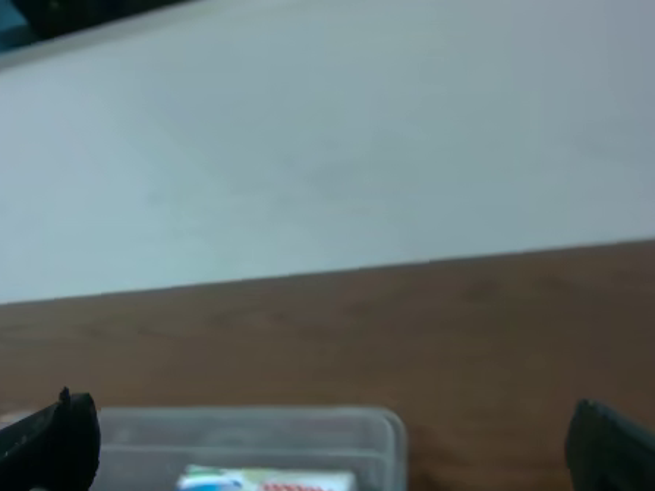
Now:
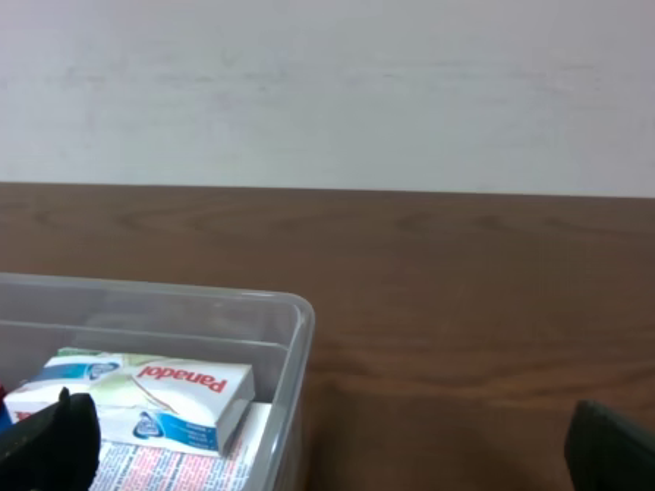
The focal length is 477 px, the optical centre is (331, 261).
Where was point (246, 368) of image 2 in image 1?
[350, 477]
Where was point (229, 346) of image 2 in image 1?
[331, 458]
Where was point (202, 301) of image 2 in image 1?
[304, 420]
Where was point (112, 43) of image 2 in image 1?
[188, 167]
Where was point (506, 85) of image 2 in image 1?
[552, 149]
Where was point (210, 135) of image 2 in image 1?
[280, 232]
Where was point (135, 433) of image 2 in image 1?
out of view
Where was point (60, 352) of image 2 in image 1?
[188, 472]
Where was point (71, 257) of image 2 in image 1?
[175, 363]
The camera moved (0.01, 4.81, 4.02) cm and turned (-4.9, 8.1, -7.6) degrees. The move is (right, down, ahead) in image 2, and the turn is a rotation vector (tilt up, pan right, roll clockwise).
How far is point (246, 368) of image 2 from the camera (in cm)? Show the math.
Same point in image 1: (350, 477)
Lens distortion: small
Corrected for the turn = (350, 477) rotated by (4.9, -8.1, 7.6) degrees = (258, 427)
Disparity in y = 427 - 368 = 59 px
Pixels from centre = 427 - 261 = 166 px
Depth = (focal length * move down - pixels from centre * move ahead) / disparity = (477 * 4.81 - 166 * 4.02) / 59 = (2294.37 - 667.32) / 59 = 1627.05 / 59 = 27.6 cm
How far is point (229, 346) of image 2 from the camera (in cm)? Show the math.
Same point in image 1: (331, 458)
Lens distortion: small
Corrected for the turn = (331, 458) rotated by (4.9, -8.1, 7.6) degrees = (241, 408)
Disparity in y = 408 - 346 = 62 px
Pixels from centre = 408 - 261 = 147 px
Depth = (focal length * move down - pixels from centre * move ahead) / disparity = (477 * 4.81 - 147 * 4.02) / 62 = (2294.37 - 590.94) / 62 = 1703.43 / 62 = 27.5 cm
